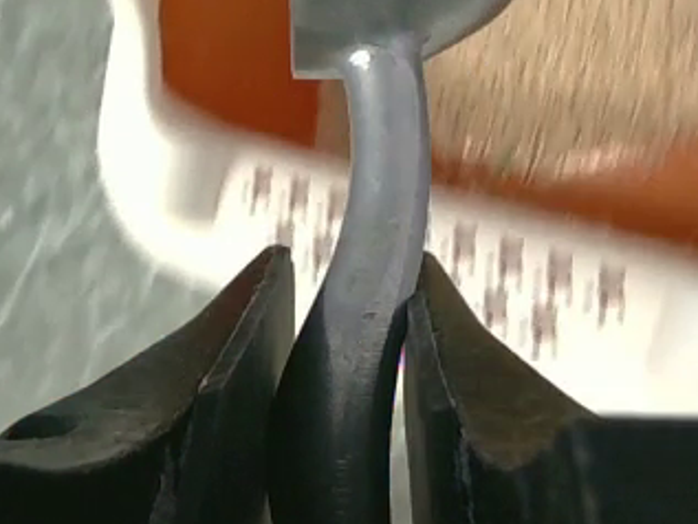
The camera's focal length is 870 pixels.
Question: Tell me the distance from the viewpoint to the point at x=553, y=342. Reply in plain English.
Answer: Depth: 25.8 centimeters.

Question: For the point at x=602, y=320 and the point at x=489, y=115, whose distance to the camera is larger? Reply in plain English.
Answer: The point at x=489, y=115 is more distant.

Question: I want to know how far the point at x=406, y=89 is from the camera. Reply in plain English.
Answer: 12.6 centimeters or so.

